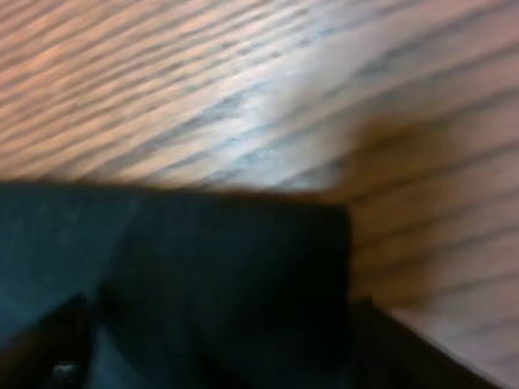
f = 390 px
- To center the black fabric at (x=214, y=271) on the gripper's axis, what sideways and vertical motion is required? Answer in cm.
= left 0.1 / up 0.2
